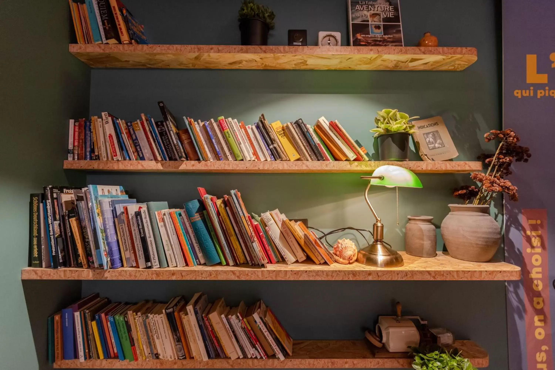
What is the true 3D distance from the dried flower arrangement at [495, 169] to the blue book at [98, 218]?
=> ~144.1 cm
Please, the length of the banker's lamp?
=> ~34.8 cm
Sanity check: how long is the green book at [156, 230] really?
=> ~22.2 cm
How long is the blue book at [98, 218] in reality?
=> ~26.6 cm
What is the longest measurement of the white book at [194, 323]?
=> ~23.8 cm
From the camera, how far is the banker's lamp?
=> ~117.7 cm
